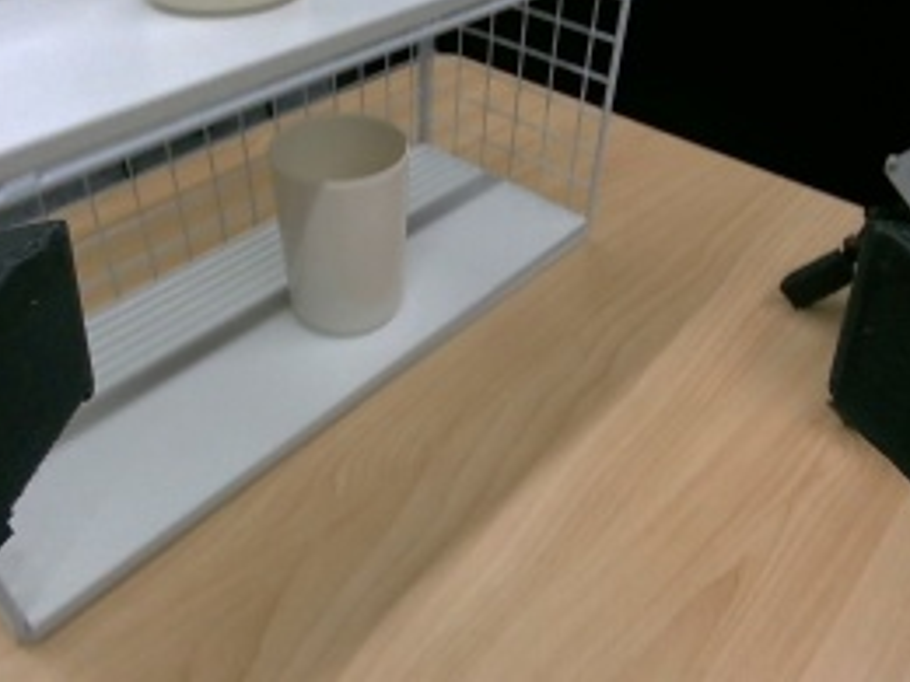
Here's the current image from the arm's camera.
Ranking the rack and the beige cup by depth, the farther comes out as the rack.
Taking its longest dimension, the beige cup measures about 118 millimetres.
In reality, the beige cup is 64 millimetres wide.
